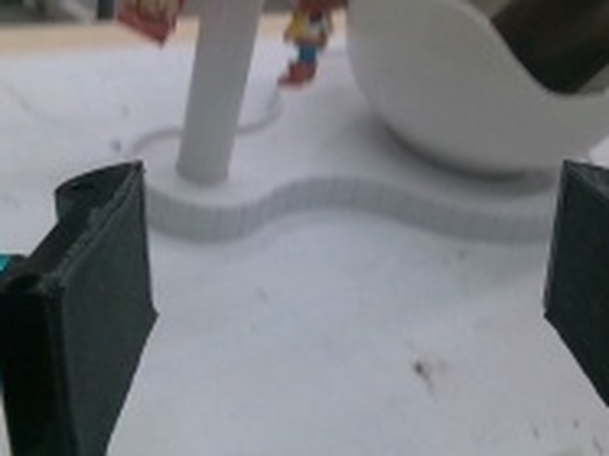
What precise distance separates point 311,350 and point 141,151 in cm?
10.7

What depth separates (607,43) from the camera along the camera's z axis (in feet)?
0.933

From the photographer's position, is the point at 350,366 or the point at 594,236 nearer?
the point at 594,236

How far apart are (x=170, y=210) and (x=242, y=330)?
0.056 m

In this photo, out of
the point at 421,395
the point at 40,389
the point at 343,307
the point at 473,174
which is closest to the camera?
the point at 40,389

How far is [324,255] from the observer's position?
0.273 m

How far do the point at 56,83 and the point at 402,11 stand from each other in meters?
0.166

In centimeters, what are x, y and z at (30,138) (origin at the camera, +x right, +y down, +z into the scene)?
(-11.3, -3.7, 28.9)

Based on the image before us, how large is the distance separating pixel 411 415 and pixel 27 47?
0.887 feet

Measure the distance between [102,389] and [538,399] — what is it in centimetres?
18.6

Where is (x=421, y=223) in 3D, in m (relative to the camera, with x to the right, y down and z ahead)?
(0.050, -0.002, 0.304)

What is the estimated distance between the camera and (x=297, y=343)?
229mm

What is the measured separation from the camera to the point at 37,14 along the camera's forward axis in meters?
1.899

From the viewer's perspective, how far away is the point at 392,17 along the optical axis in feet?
0.927

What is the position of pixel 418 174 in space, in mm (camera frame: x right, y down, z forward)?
(50, -24, 312)

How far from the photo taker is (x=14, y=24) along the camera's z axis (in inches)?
72.20

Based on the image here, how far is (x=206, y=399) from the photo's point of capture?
0.662 ft

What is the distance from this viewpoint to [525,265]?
0.994ft

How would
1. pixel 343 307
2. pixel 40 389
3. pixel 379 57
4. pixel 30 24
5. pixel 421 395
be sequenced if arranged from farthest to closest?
pixel 30 24, pixel 379 57, pixel 343 307, pixel 421 395, pixel 40 389

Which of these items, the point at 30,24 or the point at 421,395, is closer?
the point at 421,395

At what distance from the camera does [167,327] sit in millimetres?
221

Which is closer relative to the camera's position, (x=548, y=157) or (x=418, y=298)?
(x=418, y=298)

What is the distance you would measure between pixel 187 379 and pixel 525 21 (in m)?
0.191
